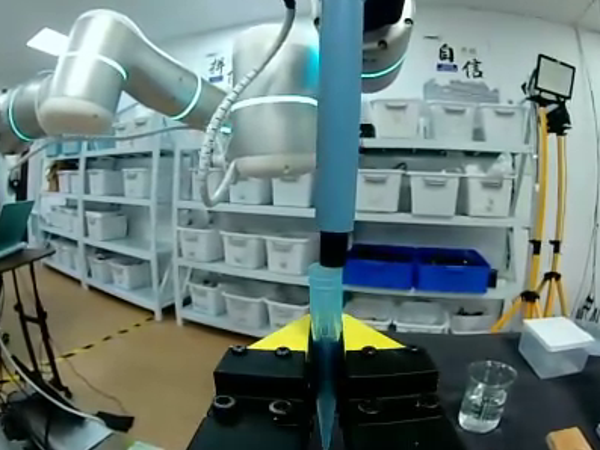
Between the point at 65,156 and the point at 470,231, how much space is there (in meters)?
3.881

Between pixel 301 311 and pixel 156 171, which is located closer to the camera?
pixel 301 311

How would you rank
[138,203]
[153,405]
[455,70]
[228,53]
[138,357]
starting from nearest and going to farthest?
[153,405] → [138,357] → [455,70] → [138,203] → [228,53]

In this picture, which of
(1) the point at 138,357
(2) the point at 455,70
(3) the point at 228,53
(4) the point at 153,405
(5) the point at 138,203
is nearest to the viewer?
(4) the point at 153,405

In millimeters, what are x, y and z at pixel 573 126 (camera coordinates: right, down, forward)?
(2073, -721, 1675)

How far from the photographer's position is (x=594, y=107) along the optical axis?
156.7 centimetres

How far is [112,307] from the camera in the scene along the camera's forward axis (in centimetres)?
242.0

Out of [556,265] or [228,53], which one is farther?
[228,53]

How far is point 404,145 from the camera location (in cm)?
164.2

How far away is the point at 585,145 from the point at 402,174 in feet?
5.421

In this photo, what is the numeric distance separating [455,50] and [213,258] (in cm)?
238.3

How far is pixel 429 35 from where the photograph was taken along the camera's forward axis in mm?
2008

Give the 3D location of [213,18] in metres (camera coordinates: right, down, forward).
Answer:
(-0.855, -1.899, 2.459)

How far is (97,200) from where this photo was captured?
2508 mm

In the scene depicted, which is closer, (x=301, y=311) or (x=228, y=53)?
(x=301, y=311)

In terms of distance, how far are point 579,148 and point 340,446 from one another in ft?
8.542

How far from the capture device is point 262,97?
0.314 metres

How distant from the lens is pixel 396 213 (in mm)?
1674

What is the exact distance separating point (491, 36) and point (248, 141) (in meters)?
2.550

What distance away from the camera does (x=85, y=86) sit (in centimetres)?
32.8

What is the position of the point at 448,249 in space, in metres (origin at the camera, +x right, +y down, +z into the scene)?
(1.033, 0.188, 2.069)

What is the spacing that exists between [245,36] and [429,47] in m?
2.306

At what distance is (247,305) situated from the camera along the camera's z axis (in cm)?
205.6
